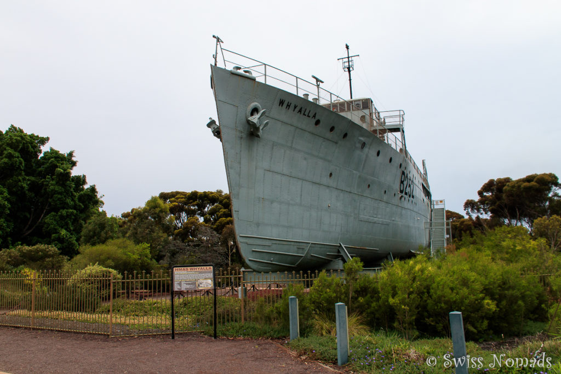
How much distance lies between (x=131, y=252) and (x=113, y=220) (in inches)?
246

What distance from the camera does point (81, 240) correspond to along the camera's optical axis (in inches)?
974

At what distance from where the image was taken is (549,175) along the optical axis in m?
43.2

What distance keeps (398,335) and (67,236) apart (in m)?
23.9

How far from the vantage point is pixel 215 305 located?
26.0ft

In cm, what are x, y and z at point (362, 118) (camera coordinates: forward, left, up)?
(1755, -384, 321)

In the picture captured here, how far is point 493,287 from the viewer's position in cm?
721

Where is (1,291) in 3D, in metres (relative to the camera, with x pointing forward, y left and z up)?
(11.30, 8.40, -3.16)

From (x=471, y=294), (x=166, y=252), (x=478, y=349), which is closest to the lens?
(x=478, y=349)

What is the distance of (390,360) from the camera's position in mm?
5312

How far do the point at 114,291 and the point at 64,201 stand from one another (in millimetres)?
13675

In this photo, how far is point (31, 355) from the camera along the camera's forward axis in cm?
667

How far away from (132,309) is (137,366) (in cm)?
581

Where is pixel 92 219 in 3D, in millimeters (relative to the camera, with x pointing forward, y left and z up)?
(25312, 12683, -2222)

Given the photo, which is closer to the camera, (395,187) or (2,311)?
(2,311)

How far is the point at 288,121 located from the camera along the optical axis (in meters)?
12.4

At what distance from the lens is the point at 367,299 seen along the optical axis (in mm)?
7668

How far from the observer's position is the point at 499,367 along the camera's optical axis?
463 cm

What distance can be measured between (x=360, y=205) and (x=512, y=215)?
42.1 m

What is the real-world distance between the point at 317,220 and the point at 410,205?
10.6 m

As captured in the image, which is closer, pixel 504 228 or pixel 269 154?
pixel 269 154

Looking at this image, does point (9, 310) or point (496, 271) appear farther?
point (9, 310)

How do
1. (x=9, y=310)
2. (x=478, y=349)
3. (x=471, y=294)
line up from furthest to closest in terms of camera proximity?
1. (x=9, y=310)
2. (x=471, y=294)
3. (x=478, y=349)
